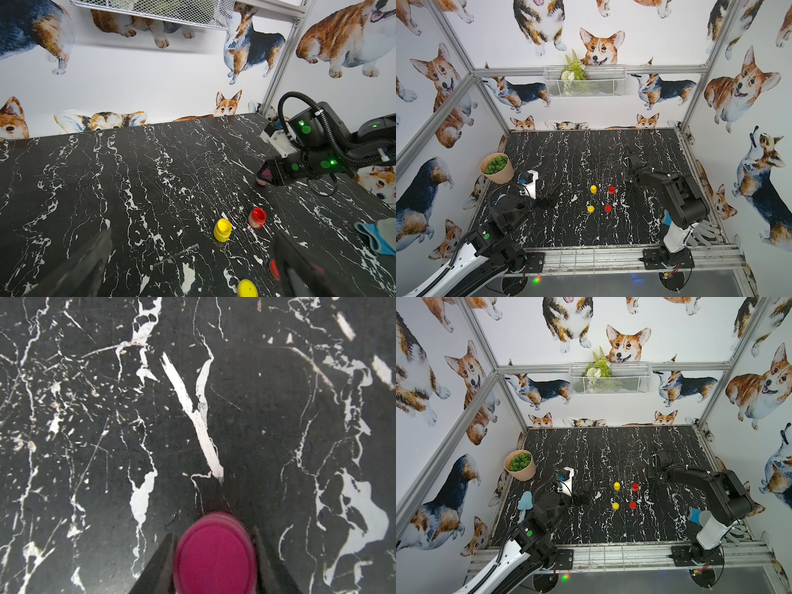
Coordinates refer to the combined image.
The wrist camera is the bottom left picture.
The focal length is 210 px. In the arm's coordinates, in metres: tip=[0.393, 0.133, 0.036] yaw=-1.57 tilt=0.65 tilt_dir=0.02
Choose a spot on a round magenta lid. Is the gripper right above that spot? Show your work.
Round magenta lid: at (216, 561)
Where the gripper would land: (217, 544)
Offset right in the image ≈ 0.000 m
Offset up in the image ≈ -0.001 m
Image right, in the arm's axes = (cos(yaw), sin(yaw)) = (cos(-1.57), sin(-1.57)) = (0.001, -1.000)
Image up, in the arm's axes = (-sin(yaw), cos(yaw)) = (1.000, 0.001)
Move = offset right × image right + offset up × image up = 0.000 × (0.001, -1.000) + (-0.001) × (1.000, 0.001) = (-0.001, 0.000) m
New position = tip + move = (0.393, 0.133) + (-0.001, 0.000) = (0.392, 0.133) m
Distance to move = √((-0.001)² + 0.000²) = 0.001 m
Lined up (within 0.02 m)? 0.001 < 0.02, so yes
